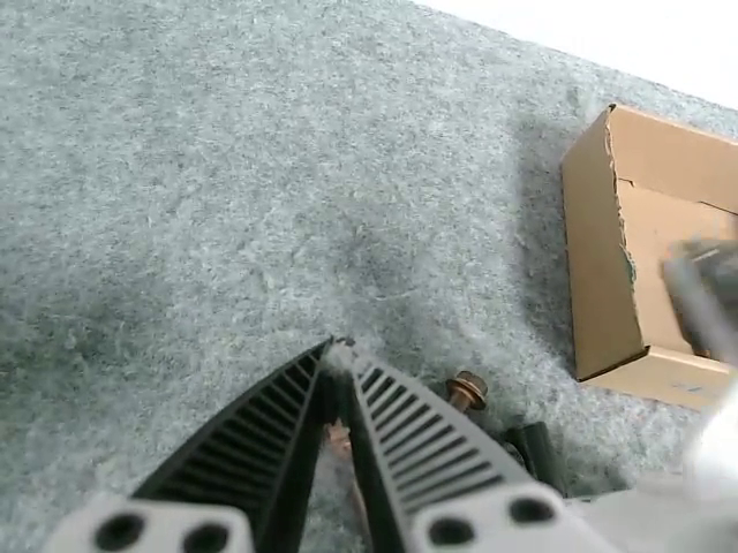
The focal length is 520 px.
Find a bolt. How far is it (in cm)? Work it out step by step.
Position in the image: (467, 388)
Opposite edges: (448, 393), (487, 388)
Size in the image = √((487 - 448)² + (393 - 388)²) = 39 px
True size ≈ 1.8 cm
Depth = focal length · true size / size in the image = 520 · 1.8 / 39 = 24.0 cm
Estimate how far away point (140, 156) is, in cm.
25.8
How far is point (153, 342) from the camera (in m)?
0.217
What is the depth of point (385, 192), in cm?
28.6
